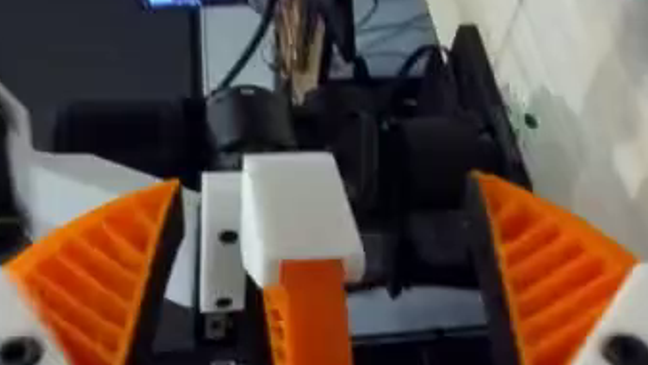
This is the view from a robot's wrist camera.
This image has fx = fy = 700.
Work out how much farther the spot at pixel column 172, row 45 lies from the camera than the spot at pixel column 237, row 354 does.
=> By about 106.1 in.
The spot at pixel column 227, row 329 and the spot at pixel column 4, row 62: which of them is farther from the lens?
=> I think the spot at pixel column 4, row 62.
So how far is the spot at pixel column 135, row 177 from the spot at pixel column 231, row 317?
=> ~3.1 in
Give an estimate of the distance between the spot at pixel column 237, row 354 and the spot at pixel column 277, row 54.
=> roughly 90.6 in
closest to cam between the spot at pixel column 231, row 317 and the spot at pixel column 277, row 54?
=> It looks like the spot at pixel column 231, row 317 is nearer.
